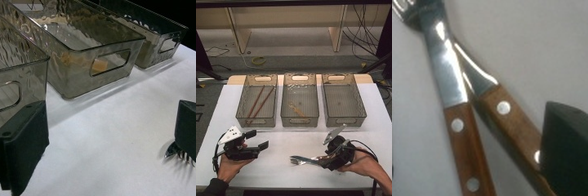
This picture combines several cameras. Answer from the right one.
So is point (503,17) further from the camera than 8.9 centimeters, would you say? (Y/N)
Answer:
Y.
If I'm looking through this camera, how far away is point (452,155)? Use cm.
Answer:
Approximately 15.1 centimeters.
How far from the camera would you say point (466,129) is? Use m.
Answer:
Approximately 0.140 meters.
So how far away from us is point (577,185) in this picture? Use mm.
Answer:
83 millimeters or so.
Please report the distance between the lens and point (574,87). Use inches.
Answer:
Around 6.3 inches.
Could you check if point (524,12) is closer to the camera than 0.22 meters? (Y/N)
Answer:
Y.
